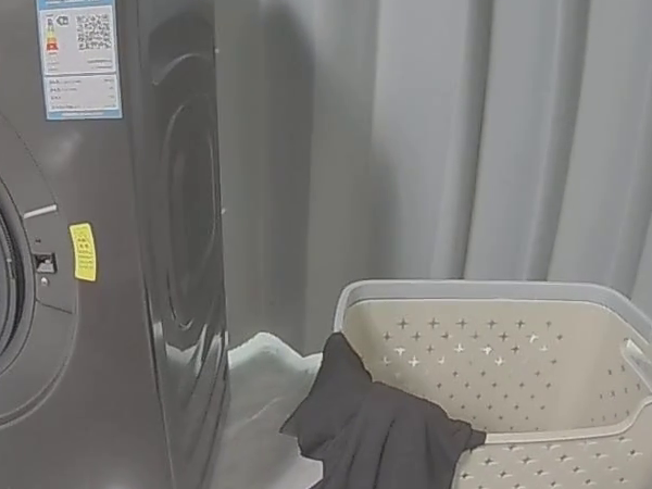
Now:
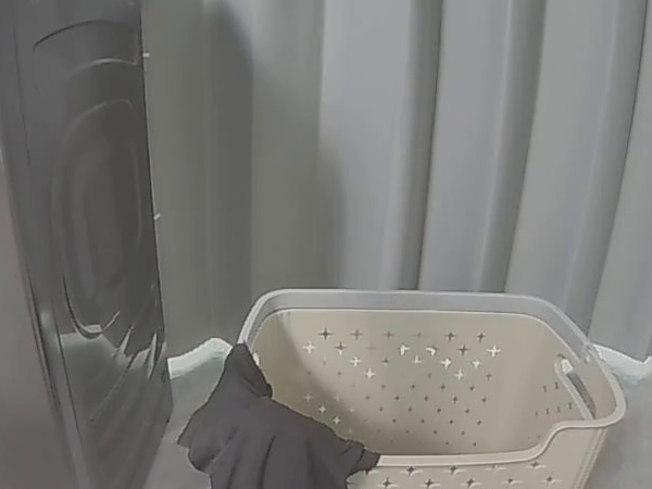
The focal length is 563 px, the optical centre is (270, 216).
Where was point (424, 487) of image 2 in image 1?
[521, 464]
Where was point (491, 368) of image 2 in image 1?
[556, 354]
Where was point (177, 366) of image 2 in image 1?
[233, 360]
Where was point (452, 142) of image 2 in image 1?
[501, 139]
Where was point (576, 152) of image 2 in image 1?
[618, 149]
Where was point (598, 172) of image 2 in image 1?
[638, 168]
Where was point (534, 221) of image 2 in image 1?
[576, 215]
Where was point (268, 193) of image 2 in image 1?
[326, 189]
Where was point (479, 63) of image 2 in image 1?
[529, 63]
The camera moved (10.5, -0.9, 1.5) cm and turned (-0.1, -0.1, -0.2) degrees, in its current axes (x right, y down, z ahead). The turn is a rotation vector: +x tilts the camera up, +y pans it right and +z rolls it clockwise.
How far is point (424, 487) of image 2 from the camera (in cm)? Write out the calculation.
Same point in image 1: (521, 464)
Lens distortion: too large to triangulate
Depth by eye: about 49.1 cm
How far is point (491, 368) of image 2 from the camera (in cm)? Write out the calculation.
Same point in image 1: (556, 354)
Lens distortion: too large to triangulate
Depth by eye: about 71.0 cm
